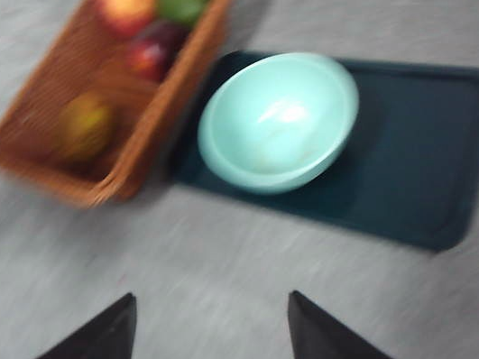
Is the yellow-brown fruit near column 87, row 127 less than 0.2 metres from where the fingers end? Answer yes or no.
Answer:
No
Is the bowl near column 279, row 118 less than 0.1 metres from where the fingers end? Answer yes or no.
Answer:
No
